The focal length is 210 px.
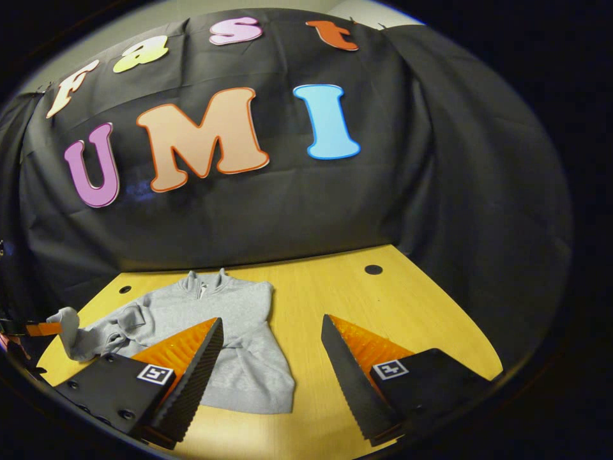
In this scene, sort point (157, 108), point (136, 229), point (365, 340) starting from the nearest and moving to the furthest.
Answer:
1. point (365, 340)
2. point (157, 108)
3. point (136, 229)

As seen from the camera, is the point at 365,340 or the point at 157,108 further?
the point at 157,108

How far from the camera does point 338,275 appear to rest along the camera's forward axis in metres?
0.564

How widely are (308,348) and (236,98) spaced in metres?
0.751

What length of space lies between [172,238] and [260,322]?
16.92 inches

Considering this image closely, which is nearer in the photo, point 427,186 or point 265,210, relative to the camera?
point 265,210

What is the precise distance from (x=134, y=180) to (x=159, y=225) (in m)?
0.193

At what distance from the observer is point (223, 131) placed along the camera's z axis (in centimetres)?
49.5

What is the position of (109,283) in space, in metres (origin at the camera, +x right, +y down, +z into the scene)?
(-0.753, 0.238, 0.493)

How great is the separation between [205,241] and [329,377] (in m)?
0.547

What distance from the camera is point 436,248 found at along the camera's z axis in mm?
803

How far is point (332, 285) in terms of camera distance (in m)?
0.522

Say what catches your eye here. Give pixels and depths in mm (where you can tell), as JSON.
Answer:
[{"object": "table", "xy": [409, 319], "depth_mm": 369}, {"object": "sweatshirt", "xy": [237, 319], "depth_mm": 379}, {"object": "raised cuff", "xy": [66, 319]}]

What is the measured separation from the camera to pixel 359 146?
2.024ft

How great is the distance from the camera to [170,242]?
1.842 feet

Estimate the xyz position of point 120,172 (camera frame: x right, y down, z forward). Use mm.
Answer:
(-563, -217, 415)

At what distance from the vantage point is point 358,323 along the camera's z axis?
38.2 cm

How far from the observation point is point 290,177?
0.584m
